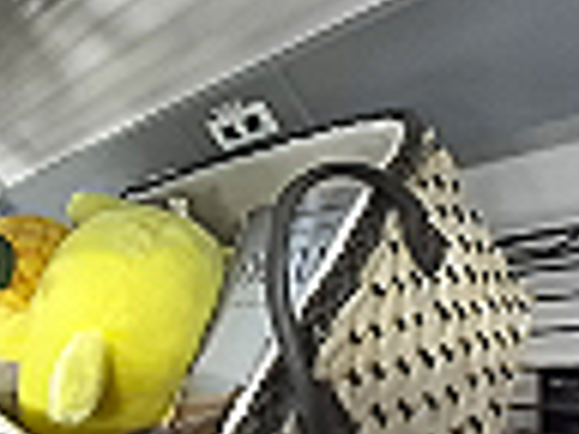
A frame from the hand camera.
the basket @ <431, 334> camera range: 31.2 cm
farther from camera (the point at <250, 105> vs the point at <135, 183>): The point at <135, 183>
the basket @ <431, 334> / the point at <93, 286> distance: 24.0 cm
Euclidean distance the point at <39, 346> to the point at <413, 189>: 29.8 cm
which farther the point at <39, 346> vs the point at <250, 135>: The point at <250, 135>
